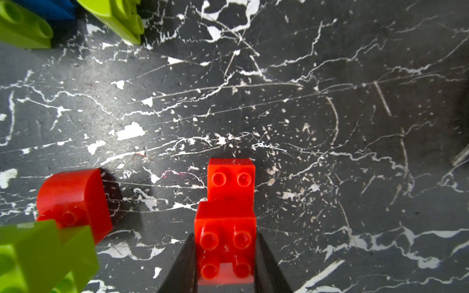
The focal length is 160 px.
**how far the red lego brick at (226, 243) from gripper fingers
[millimetres]**
Around 16 mm.

